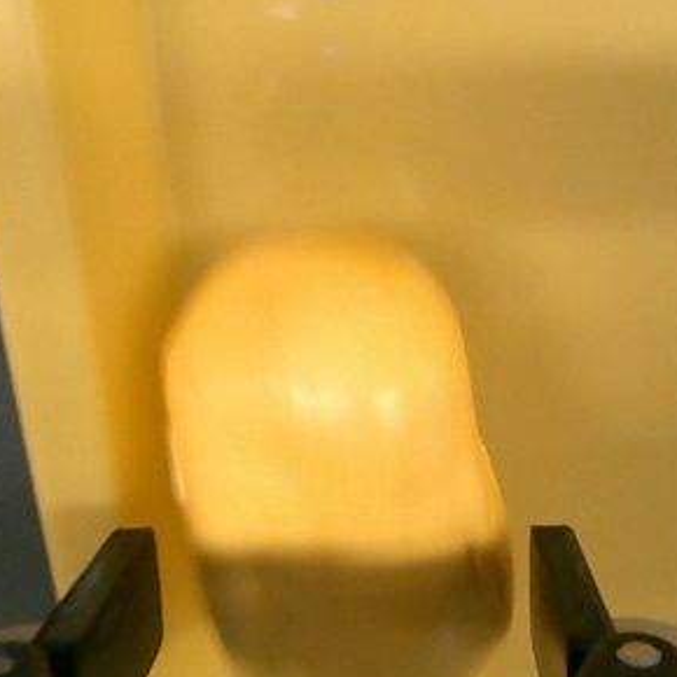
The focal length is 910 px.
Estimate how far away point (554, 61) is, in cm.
16.8
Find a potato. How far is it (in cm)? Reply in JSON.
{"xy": [330, 447], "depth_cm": 14.3}
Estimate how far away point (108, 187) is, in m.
0.15
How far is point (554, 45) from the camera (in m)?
0.17
